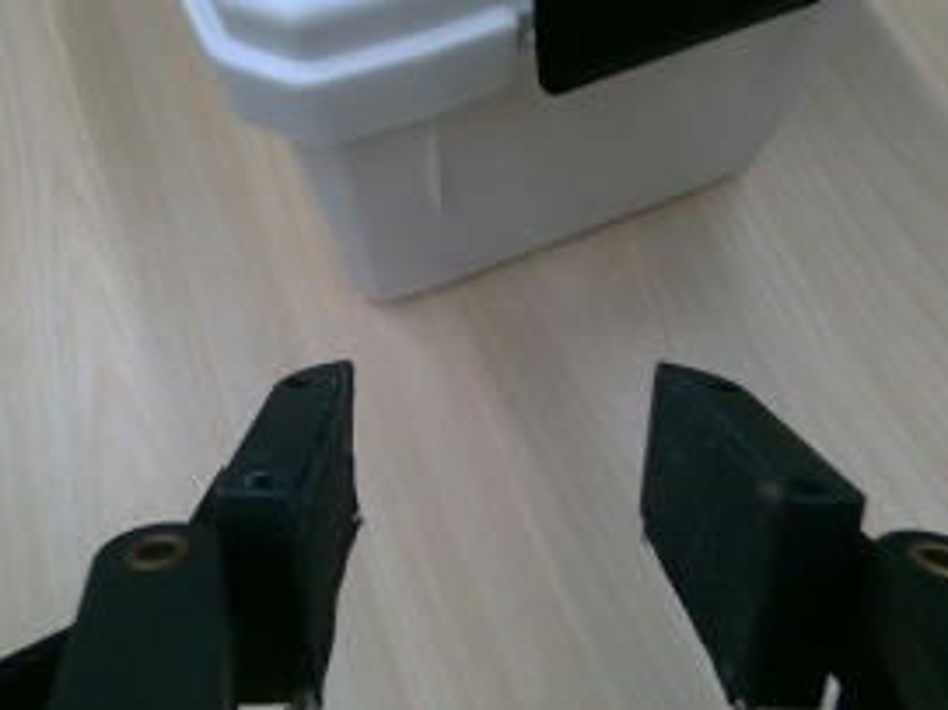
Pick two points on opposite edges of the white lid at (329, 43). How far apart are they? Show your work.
Physical size ≈ 5.8 cm
Edge pixels: (204, 43), (515, 43)
Apparent size = 515 − 204 = 311 px
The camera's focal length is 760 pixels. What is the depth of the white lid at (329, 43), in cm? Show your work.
Distance from the camera = focal length × physical size / apparent size = 760 × 5.8 / 311 = 14.2 cm
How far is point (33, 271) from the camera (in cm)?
27.9
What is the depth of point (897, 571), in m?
0.065
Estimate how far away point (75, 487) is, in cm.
25.3
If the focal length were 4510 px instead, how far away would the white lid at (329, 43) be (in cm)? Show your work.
Distance from the camera = focal length × physical size / apparent size = 4510 × 5.8 / 311 = 84.1 cm
